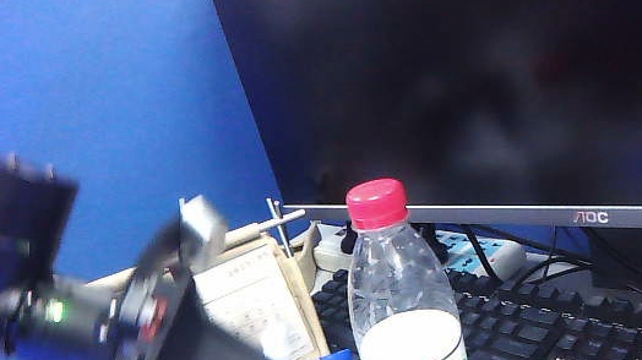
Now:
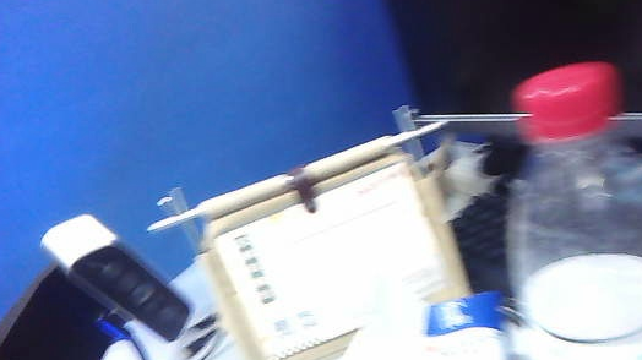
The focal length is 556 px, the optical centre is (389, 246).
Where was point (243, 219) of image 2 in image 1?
hidden
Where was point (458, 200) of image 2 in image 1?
[322, 276]
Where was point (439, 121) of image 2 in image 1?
[300, 210]
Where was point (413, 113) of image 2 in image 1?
[276, 204]
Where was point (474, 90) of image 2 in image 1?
[326, 186]
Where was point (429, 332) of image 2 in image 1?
out of view
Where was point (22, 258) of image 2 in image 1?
out of view
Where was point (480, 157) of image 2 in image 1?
[339, 238]
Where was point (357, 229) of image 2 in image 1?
[228, 304]
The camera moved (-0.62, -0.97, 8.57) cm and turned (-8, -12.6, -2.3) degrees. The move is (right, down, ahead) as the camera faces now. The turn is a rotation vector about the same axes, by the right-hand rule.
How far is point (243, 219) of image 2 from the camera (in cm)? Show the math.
In image 1: hidden, so can't triangulate
Depth by eye ~ 45.5 cm
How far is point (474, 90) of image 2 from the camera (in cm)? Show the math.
In image 1: (326, 186)
Lens distortion: small
With the camera's turn undone = (326, 186) rotated by (8, 12.6, 2.3) degrees = (453, 105)
Disparity in x = 453 - 474 = -21 px
Pixels from centre = 453 - 389 = 64 px
Depth = (focal length * move right - pixels from centre * move ahead) / disparity = (556 * (-0.62) - 64 * 8.57) / (-21) = (-344.72 - 548.48) / (-21) = -893.2 / (-21) = 42.5 cm
